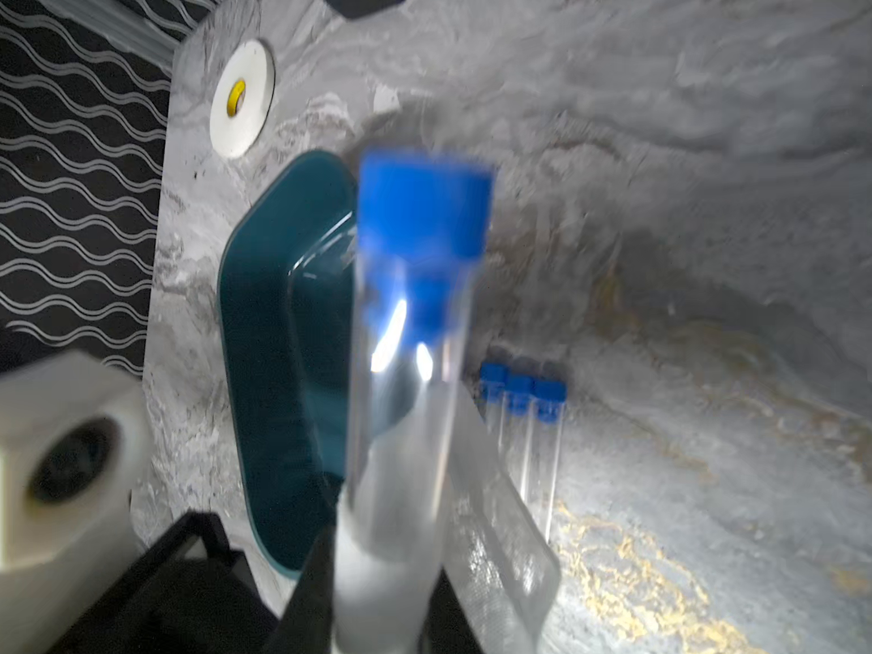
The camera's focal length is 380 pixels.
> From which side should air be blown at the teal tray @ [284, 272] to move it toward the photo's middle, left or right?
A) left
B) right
A
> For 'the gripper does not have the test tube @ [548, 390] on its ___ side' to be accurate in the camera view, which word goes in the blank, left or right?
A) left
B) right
A
